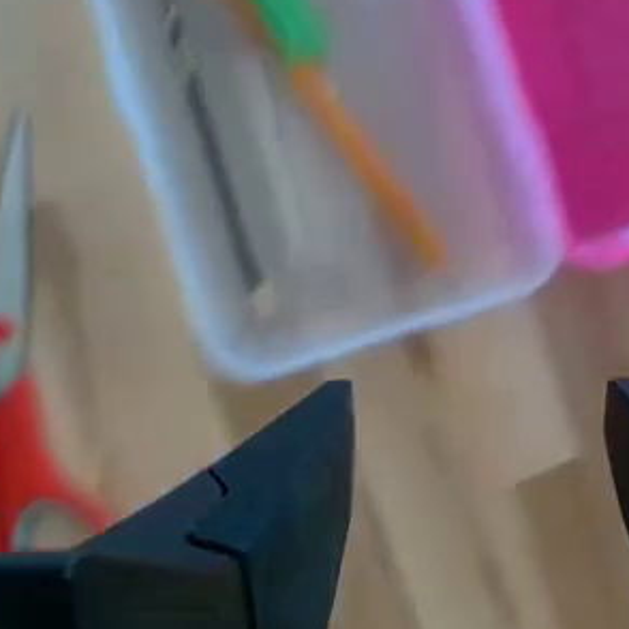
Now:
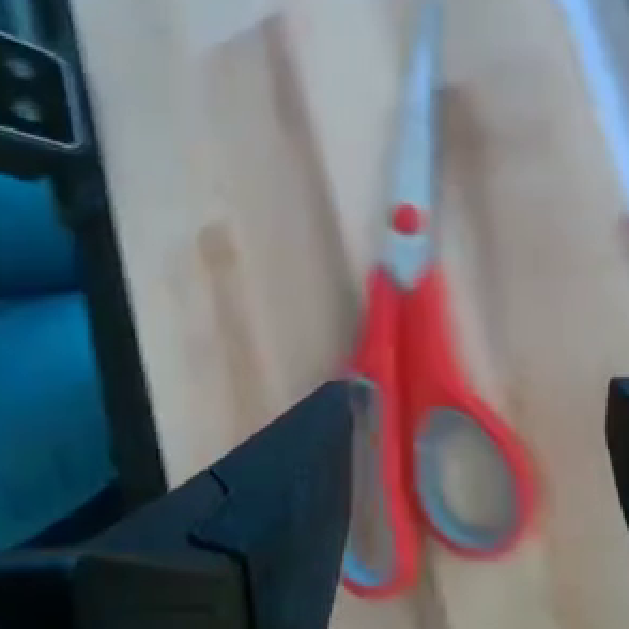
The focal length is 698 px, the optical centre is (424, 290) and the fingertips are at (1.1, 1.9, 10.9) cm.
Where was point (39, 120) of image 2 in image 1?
out of view
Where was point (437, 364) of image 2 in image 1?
[33, 464]
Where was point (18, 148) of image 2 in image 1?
out of view
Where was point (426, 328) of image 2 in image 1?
[20, 432]
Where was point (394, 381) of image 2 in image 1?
out of view
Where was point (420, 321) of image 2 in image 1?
[13, 426]
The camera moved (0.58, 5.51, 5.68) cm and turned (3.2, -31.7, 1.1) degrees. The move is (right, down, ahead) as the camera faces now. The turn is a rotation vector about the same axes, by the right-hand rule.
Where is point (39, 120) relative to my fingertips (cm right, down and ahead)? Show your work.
In image 1: out of view, so can't triangulate
Depth by eye: about 25.8 cm
Right of the camera: about -14.4 cm
Down from the camera: about -6.3 cm
Offset = (right, down, depth) - fingertips = (-14.4, -6.3, 25.8) - (1.1, 1.9, 10.9) = (-15.5, -8.2, 14.9) cm
Between the fingers? no
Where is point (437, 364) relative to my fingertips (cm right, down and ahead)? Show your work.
In image 1: (33, 464)
Lens distortion: small
Without the rotation = (33, 464) rotated by (-3.2, 31.7, -1.1) degrees = (455, 485)
Disparity in y = 485 - 364 = 121 px
Pixels from centre = 485 - 290 = 195 px
Depth = (focal length * move down - pixels from centre * move ahead) / disparity = (698 * 5.51 - 195 * 5.68) / 121 = (3845.98 - 1107.6) / 121 = 2738.38 / 121 = 22.6 cm
Right of the camera = (x - centre x) * depth / focal length = (437 - 424) * 22.6 / 698 = 0.4 cm
Down from the camera = (y - centre y) * depth / focal length = (364 - 290) * 22.6 / 698 = 2.4 cm
Offset = (right, down, depth) - fingertips = (0.4, 2.4, 22.6) - (1.1, 1.9, 10.9) = (-0.7, 0.5, 11.7) cm
Between the fingers? no
